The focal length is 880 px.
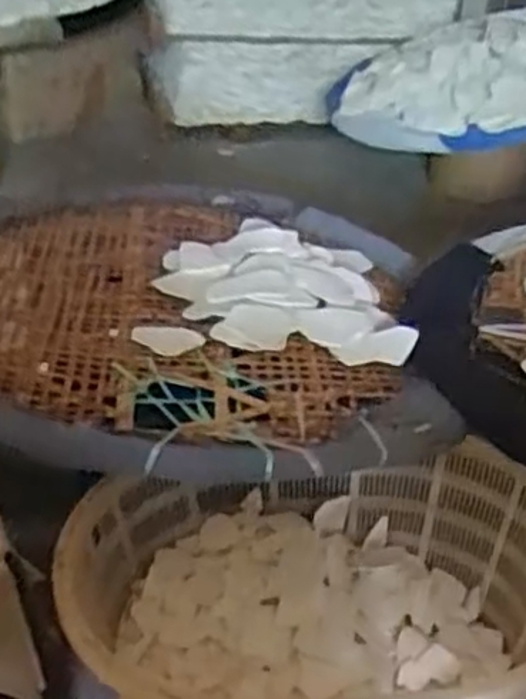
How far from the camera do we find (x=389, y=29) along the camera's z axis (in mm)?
2777

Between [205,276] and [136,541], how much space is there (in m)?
0.459

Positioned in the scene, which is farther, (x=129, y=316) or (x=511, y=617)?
(x=129, y=316)

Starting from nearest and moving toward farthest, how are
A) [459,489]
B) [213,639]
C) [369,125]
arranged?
[213,639], [459,489], [369,125]

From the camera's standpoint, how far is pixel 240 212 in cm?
168.4

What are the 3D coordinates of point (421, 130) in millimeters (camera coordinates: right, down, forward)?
(400, -537, 2289)

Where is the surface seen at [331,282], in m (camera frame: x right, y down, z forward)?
(0.111, -0.102, 1.428)

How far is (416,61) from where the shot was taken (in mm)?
2582

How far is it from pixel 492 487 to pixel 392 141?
148.1cm

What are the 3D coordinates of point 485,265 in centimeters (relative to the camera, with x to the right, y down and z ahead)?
(37.1, -13.7, 148.2)

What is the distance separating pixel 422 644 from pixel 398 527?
7.26 inches

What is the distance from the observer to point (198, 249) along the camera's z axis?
4.778ft

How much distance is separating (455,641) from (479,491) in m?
0.194

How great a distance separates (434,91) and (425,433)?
1.637 meters

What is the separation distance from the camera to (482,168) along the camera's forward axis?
2.284 m

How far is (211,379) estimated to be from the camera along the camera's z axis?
1.179 meters

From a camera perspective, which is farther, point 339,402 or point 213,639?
point 339,402

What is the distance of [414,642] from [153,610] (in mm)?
319

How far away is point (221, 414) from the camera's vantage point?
111.2 centimetres

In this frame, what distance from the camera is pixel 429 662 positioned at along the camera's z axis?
101.3 cm

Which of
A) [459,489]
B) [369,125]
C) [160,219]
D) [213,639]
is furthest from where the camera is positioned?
[369,125]

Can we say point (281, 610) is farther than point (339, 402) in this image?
No

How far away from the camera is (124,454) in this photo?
986mm
